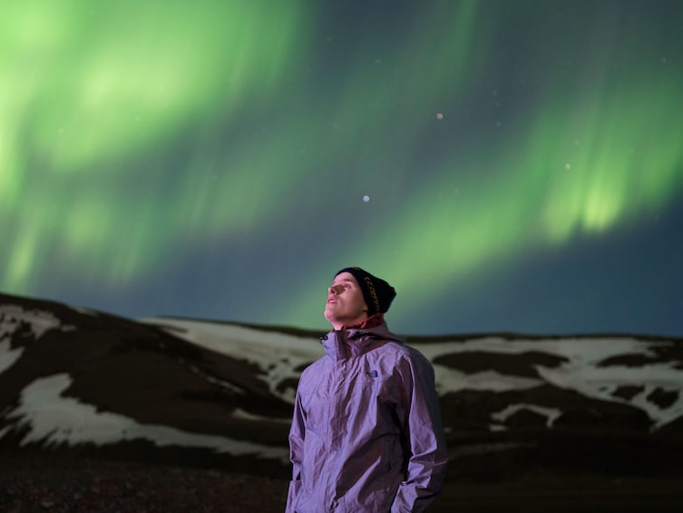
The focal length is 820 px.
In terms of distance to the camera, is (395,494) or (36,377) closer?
(395,494)

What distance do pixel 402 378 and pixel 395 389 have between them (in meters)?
0.07

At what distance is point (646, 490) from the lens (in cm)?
4652

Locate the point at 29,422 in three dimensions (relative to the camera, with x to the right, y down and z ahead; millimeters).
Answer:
(-22178, 11811, 58042)

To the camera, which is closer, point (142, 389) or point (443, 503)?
point (443, 503)

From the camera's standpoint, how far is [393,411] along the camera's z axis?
4.38 m

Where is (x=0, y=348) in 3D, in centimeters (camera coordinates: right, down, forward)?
(-3230, 869, 7729)

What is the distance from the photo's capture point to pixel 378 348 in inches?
178

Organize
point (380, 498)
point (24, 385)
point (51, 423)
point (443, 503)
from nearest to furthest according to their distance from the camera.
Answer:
point (380, 498)
point (443, 503)
point (51, 423)
point (24, 385)

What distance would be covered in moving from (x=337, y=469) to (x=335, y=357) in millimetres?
642

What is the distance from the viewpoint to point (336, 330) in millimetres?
4598

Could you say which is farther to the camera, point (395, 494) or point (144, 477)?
point (144, 477)

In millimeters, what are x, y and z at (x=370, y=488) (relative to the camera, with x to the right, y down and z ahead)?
(147, 1180, 4184)

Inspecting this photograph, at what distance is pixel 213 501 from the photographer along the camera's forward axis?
26.4 meters

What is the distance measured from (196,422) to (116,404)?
8452mm

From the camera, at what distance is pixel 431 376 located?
4.35 meters

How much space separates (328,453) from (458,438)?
55.1 metres

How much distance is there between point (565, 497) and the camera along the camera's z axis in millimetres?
41669

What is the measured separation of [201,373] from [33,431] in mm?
20217

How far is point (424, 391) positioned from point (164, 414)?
55619 millimetres

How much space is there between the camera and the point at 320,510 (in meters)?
4.27

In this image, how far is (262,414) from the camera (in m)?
63.8

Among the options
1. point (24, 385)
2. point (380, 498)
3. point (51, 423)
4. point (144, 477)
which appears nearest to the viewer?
point (380, 498)
